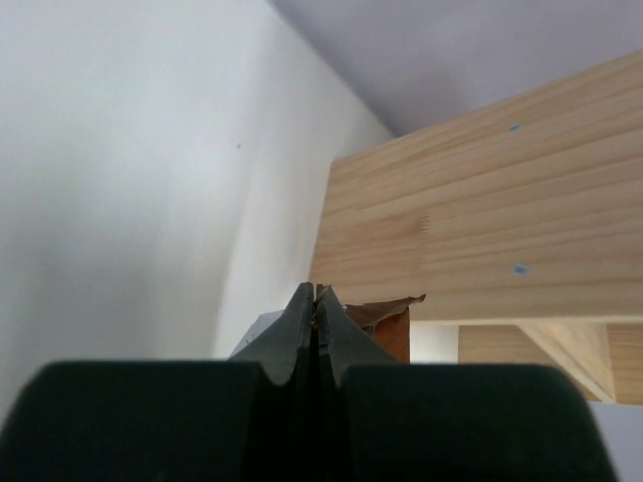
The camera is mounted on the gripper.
> From the camera's point of view, is pixel (51, 69) or pixel (365, 41) farther away?
Of the two, pixel (365, 41) and pixel (51, 69), the farther is pixel (365, 41).
> Give an estimate of the distance between pixel (173, 55) and pixel (309, 360).
From pixel (173, 55) to pixel (309, 360) it is 0.339 metres.
> What is the depth value of pixel (173, 55)?
Relative to the camera, pixel (173, 55) sits at a depth of 0.334 metres.
